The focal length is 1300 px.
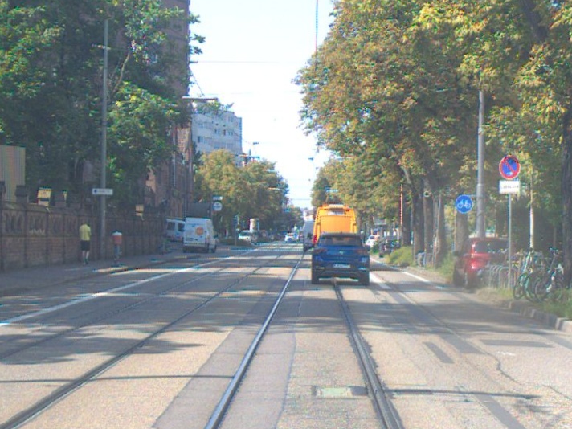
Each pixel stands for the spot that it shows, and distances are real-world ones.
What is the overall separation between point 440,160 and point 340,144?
84.9ft

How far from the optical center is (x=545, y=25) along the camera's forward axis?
82.2ft

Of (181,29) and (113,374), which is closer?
(113,374)

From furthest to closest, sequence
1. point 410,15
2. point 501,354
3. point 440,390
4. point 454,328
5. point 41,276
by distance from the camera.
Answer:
1. point 41,276
2. point 410,15
3. point 454,328
4. point 501,354
5. point 440,390

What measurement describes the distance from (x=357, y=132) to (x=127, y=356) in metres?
57.0

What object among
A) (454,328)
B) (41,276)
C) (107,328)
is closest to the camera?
(107,328)

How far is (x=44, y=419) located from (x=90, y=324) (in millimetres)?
11250

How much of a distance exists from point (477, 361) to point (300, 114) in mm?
63746

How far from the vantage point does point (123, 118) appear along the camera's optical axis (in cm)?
6846

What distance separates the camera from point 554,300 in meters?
27.6

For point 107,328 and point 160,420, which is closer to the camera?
point 160,420

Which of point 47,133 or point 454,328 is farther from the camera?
point 47,133

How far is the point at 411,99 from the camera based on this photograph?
158ft

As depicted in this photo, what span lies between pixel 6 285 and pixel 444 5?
1574 centimetres

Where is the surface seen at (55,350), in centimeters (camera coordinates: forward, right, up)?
(1718, -303, -171)

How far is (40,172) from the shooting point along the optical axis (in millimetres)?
61969

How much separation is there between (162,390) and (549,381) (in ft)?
14.5

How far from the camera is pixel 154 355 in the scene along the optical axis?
16.5 m

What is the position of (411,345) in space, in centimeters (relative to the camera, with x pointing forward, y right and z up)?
(1848, 180, -179)

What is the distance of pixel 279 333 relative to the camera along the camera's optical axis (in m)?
20.4

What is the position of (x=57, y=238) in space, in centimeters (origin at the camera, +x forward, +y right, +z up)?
(5232, -913, -91)

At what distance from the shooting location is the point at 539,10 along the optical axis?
24767 millimetres

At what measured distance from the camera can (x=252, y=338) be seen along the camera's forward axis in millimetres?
19337
